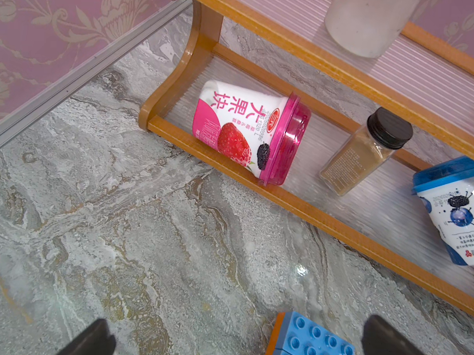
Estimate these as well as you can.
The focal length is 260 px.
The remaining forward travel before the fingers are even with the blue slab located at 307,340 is 8cm.
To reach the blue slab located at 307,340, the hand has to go right.
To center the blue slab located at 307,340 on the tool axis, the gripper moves 6cm to the right and 13cm down.
